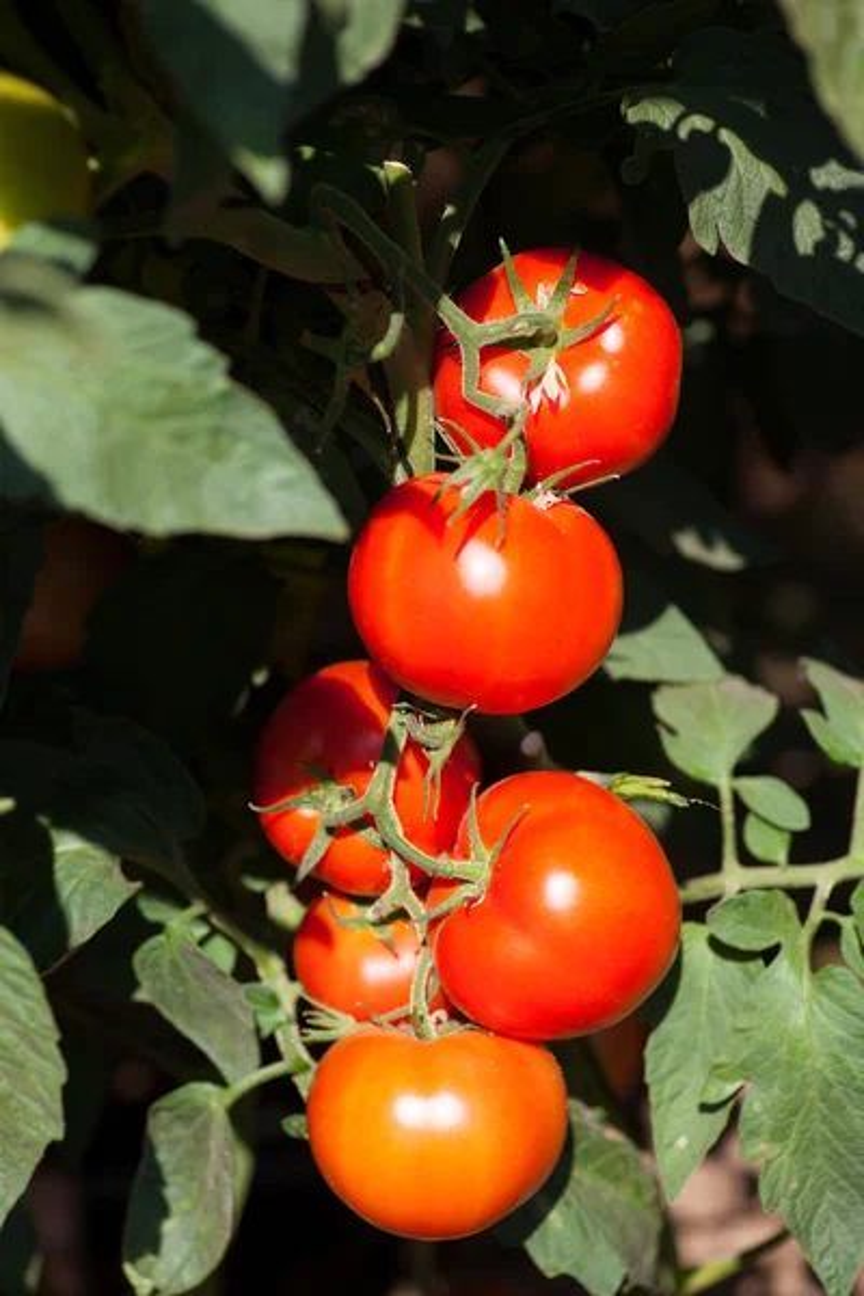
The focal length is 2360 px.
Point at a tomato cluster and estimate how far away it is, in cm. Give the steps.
Location: (420, 811)
Edge pixels: (411, 1234), (558, 249)
Size in pixels = √((558 - 411)² + (1234 - 249)²) = 996 px
Physical size ≈ 24.2 cm
Depth = focal length · physical size / size in pixels = 2360 · 24.2 / 996 = 57.3 cm
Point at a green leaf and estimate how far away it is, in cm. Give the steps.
Location: (692, 1050)
Edge pixels: (670, 1199), (709, 932)
Size in pixels = √((709 - 670)² + (1199 - 932)²) = 270 px
Physical size ≈ 7.2 cm
Depth = focal length · physical size / size in pixels = 2360 · 7.2 / 270 = 62.9 cm
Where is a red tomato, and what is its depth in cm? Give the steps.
Location: (484, 597)
Edge pixels: (351, 571), (618, 621)
Size in pixels = √((618 - 351)² + (621 - 571)²) = 272 px
Physical size ≈ 6.3 cm
Depth = focal length · physical size / size in pixels = 2360 · 6.3 / 272 = 54.7 cm
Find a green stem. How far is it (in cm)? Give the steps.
Location: (729, 830)
Edge pixels: (724, 778), (733, 884)
Size in pixels = √((733 - 724)² + (884 - 778)²) = 106 px
Physical size ≈ 3.0 cm
Depth = focal length · physical size / size in pixels = 2360 · 3.0 / 106 = 66.8 cm
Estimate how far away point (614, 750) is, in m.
0.74
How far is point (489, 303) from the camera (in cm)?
56.9
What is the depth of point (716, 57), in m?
0.57
